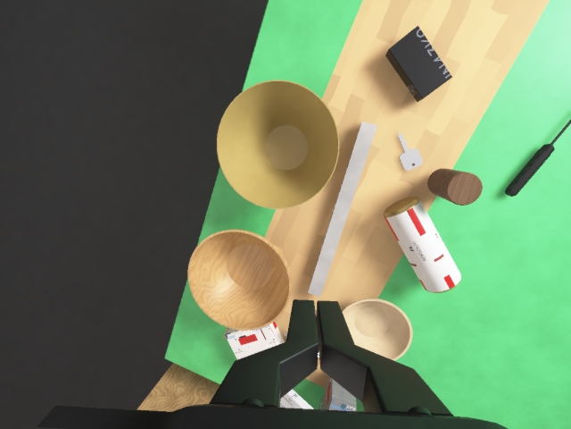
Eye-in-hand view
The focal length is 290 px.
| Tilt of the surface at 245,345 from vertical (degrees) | 90° |
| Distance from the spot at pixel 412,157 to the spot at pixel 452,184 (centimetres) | 8.5cm |
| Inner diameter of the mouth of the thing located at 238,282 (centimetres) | 15.8cm |
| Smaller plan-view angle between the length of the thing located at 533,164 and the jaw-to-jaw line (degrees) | 61° |
